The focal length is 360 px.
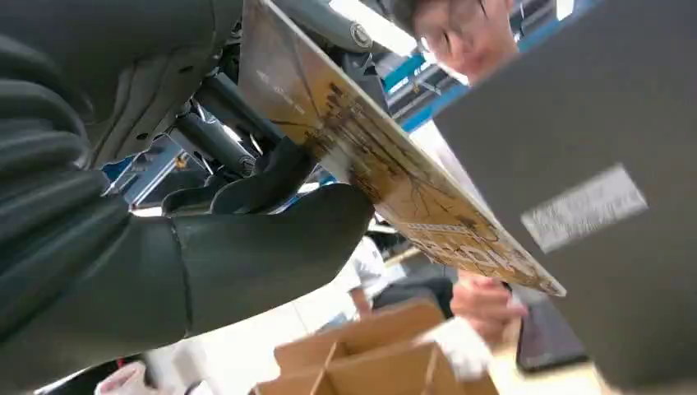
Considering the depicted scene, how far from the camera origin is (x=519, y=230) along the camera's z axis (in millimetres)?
241

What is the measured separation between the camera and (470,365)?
19.2 cm

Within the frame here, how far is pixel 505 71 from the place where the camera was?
0.212m

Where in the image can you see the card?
[386,176]

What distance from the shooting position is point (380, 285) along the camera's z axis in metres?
1.482

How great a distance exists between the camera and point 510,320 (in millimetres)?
415

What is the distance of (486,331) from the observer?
1.329 feet
